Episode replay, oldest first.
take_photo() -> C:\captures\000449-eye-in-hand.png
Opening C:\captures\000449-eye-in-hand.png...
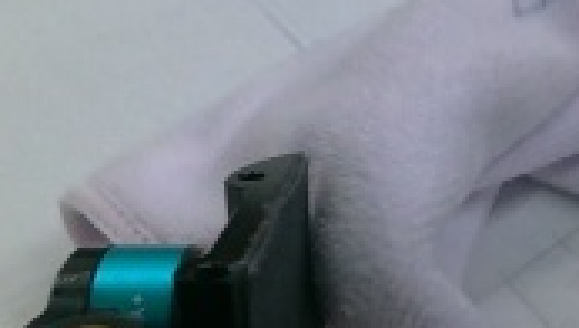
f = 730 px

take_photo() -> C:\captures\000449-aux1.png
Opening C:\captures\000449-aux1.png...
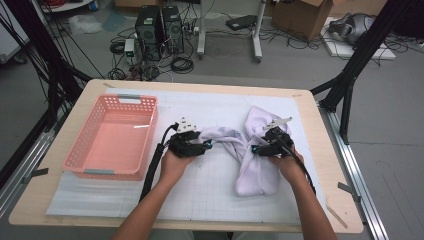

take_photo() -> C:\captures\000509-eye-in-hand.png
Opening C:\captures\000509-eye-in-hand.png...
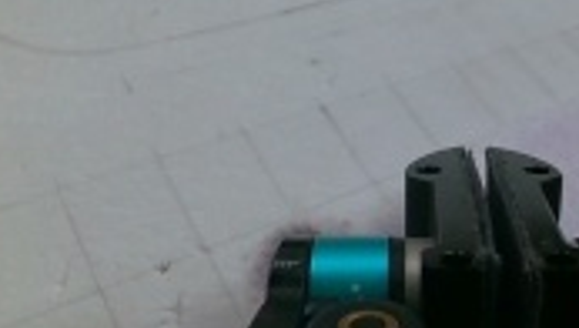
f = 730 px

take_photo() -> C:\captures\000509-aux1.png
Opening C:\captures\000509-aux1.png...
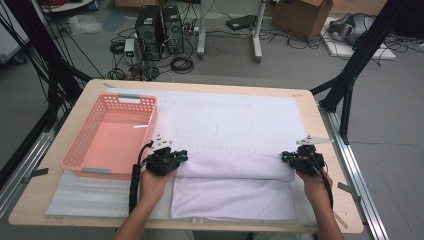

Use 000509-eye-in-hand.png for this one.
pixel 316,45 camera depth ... 18.3 cm
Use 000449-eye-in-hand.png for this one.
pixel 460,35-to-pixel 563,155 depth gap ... 2.7 cm
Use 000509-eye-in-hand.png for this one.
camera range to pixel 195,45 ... 17.8 cm
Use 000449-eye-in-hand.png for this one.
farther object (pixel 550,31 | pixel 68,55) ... Pixel 68,55
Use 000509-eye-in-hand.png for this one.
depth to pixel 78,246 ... 14.2 cm
